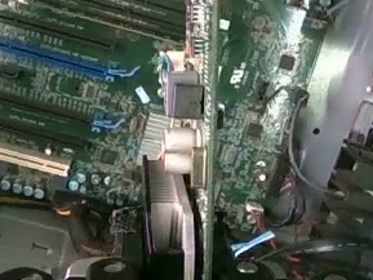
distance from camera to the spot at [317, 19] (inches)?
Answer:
15.3 in
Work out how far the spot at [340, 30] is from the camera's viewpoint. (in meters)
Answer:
0.407 m
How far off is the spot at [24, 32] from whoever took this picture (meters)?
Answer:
0.369 m
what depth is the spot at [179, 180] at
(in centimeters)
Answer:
14.8 cm
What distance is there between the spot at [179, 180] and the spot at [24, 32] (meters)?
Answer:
0.268 m
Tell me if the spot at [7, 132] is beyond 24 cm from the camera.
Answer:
yes
